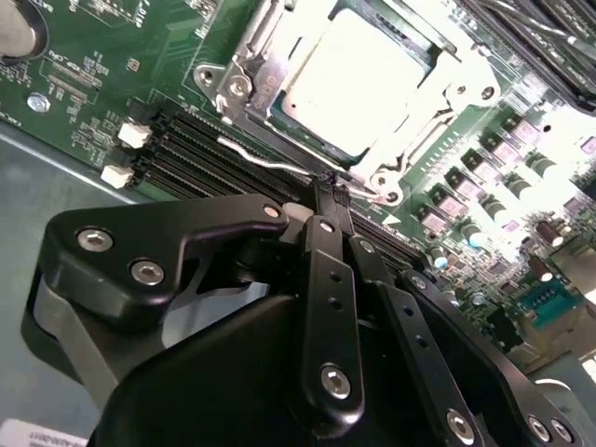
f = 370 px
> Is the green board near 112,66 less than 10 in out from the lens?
yes
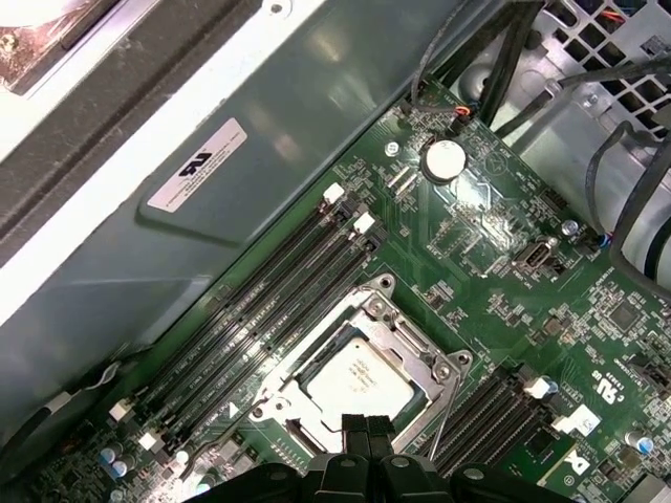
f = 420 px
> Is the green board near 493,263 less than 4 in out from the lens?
no
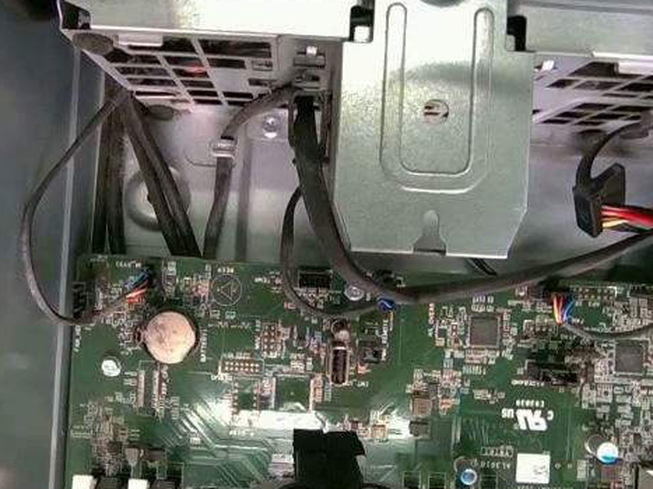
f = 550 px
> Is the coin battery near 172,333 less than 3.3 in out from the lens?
no
